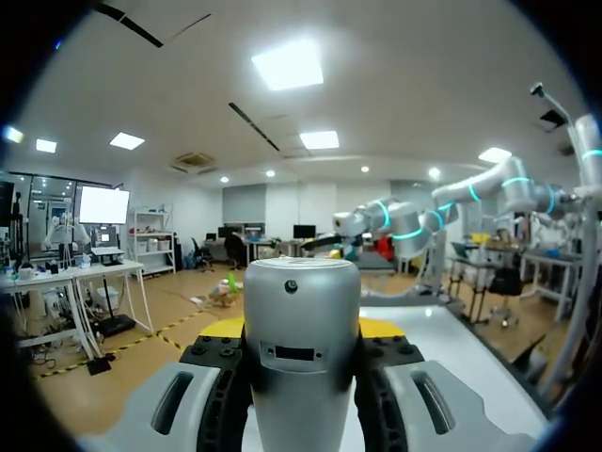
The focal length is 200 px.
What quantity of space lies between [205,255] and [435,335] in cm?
553.3

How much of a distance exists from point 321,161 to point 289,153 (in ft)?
2.346

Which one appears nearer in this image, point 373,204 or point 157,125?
point 373,204

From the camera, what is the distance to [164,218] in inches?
159.09

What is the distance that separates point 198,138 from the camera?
109.51 inches

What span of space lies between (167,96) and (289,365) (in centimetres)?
278.0

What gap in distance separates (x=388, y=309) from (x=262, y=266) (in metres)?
0.717

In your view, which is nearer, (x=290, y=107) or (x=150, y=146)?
(x=290, y=107)

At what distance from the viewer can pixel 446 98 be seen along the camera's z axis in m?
1.546

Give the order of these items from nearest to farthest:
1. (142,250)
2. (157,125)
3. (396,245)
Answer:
(396,245), (157,125), (142,250)

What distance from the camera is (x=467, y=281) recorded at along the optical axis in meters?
2.821

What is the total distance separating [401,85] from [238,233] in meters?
5.120

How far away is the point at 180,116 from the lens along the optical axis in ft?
6.599

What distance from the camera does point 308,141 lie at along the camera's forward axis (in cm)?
325.9

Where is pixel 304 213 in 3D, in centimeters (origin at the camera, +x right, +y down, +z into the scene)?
(-3.6, -51.1, 518.6)

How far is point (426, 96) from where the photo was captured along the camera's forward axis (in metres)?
1.647

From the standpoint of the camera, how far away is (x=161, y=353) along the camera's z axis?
3.747 ft

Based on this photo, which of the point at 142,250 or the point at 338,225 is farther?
the point at 142,250

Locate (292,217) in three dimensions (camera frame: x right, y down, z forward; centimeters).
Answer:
(-35.8, -39.3, 523.7)

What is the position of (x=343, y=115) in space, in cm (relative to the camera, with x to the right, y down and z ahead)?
(52.9, -163.2, 239.1)

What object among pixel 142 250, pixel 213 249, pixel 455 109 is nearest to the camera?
pixel 455 109

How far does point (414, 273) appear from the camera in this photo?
4.189 meters

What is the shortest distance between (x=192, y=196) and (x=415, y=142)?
5459mm
